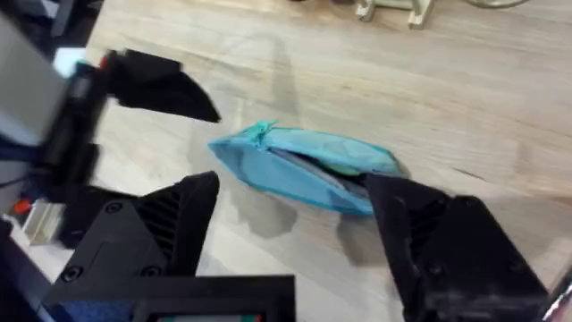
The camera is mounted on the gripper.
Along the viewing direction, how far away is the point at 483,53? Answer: 352 mm
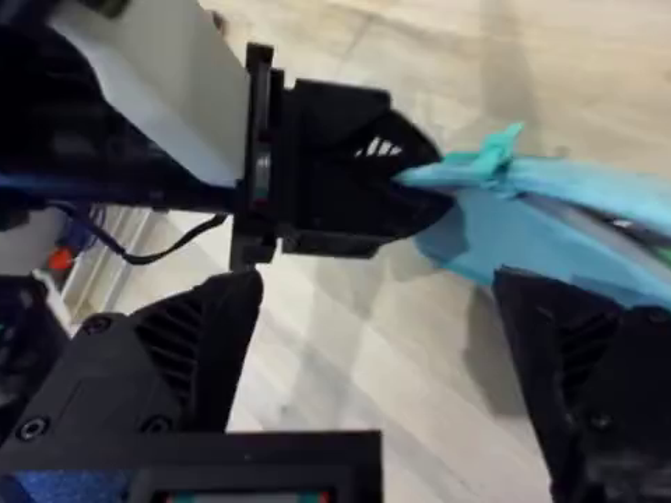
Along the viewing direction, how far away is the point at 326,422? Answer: 420 mm
